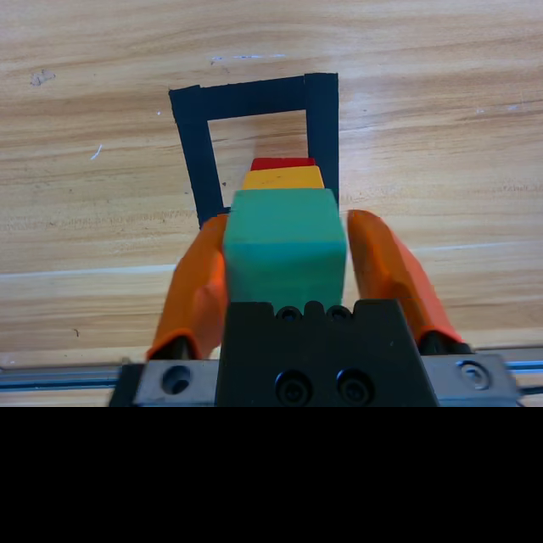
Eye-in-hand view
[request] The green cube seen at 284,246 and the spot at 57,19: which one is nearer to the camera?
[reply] green cube seen at 284,246
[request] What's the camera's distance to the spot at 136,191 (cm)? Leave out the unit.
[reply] 23.7
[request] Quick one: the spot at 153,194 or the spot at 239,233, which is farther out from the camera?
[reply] spot at 153,194
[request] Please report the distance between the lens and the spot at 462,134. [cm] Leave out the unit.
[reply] 21.1
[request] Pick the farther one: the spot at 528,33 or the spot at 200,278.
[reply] spot at 528,33
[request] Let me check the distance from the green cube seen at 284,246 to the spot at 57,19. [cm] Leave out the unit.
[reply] 19.1
